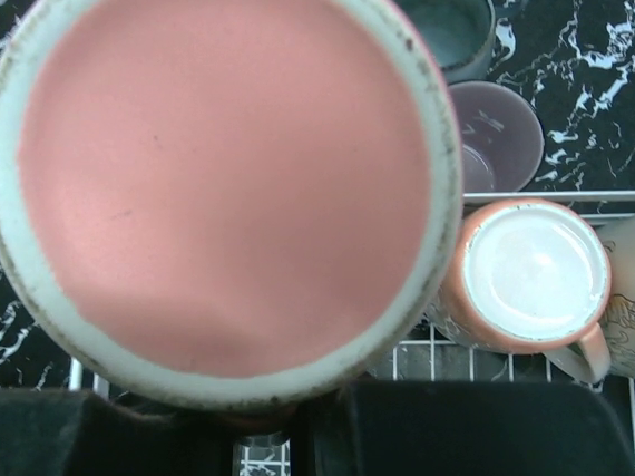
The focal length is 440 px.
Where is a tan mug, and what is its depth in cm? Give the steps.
Location: (524, 290)
Opposite edges: (513, 353), (557, 205)
Span in the image = √((557 − 513)² + (353 − 205)²) = 154 px
Physical span ≈ 8.0 cm
Depth = focal length × physical span ÷ span in the image = 440 × 8.0 ÷ 154 = 22.9 cm
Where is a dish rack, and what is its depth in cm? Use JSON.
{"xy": [425, 357], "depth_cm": 34.9}
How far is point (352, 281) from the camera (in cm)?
6.0
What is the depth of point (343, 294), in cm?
6.0
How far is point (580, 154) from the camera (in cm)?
36.1
